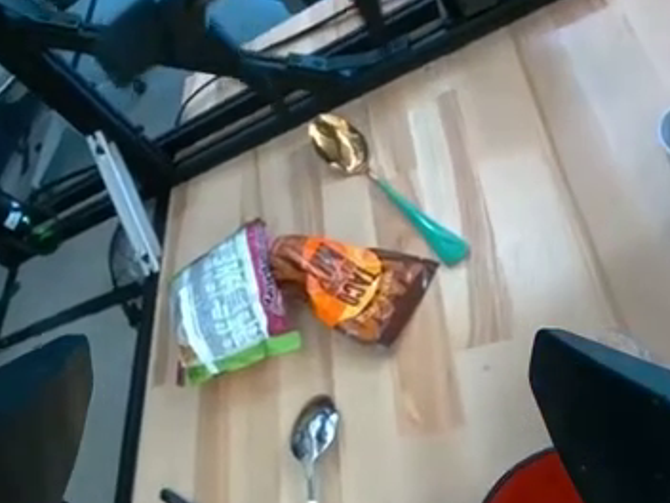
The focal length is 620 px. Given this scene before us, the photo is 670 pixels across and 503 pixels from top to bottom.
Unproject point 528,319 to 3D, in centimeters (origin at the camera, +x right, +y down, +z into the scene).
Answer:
(11.9, 4.2, 40.1)

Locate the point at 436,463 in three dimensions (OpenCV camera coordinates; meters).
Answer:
(0.060, 0.128, 0.380)

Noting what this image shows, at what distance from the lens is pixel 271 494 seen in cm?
42.2

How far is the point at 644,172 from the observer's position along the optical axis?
41.4cm

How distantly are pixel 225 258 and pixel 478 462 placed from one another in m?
0.237

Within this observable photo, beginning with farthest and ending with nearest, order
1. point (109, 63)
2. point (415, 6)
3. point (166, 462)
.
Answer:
point (415, 6)
point (166, 462)
point (109, 63)

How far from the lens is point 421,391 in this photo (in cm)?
41.0

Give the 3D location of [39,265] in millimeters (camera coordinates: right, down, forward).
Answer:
(-1182, 56, 2362)

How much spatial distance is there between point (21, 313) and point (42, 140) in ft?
3.164

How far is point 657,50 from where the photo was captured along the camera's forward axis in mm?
458

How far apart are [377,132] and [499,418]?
0.910 feet

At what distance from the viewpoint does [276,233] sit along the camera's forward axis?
0.553 m

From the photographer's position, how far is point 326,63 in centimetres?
57.4

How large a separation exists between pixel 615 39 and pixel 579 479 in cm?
45.8

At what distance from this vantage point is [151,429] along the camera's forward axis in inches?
19.90

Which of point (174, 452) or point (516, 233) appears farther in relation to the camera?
point (174, 452)

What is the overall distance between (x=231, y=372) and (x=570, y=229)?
271 millimetres

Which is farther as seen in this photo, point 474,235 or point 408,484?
point 474,235

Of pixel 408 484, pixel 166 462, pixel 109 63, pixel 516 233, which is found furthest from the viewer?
pixel 166 462

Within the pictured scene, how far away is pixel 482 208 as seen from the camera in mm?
461

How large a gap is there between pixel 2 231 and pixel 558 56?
25.15 inches

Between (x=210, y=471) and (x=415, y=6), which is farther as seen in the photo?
(x=415, y=6)

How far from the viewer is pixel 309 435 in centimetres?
42.0
